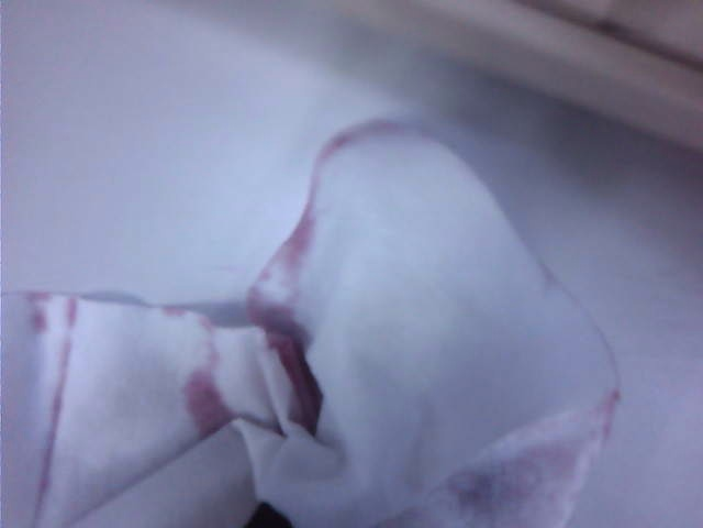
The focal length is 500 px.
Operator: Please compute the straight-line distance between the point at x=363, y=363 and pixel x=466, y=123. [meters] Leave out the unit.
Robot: 0.05
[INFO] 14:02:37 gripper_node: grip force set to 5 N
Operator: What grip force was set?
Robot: The grip force was set to 5 N.
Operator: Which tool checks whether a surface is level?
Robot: A spirit level
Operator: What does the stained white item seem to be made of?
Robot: It seems to be made of thin fabric or a paper-like material.
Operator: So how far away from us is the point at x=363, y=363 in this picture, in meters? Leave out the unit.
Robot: 0.09
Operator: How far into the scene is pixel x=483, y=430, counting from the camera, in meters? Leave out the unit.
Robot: 0.09
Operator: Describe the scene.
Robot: A crumpled white cloth or sheet with reddish stains along its edges and folds lies on a pale surface. A beige strip or ledge runs across the top right corner, and a small dark object shows at the bottom edge.
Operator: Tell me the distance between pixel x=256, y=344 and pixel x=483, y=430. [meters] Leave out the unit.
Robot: 0.04
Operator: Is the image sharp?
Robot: No, it's blurry
